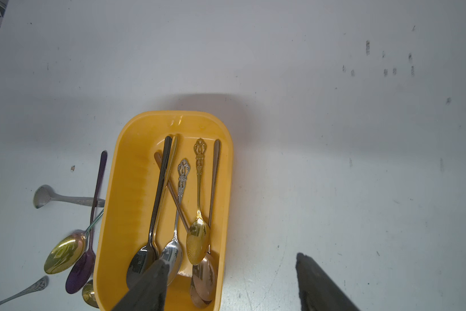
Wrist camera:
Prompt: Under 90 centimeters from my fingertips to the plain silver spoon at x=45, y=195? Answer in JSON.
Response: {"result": true}

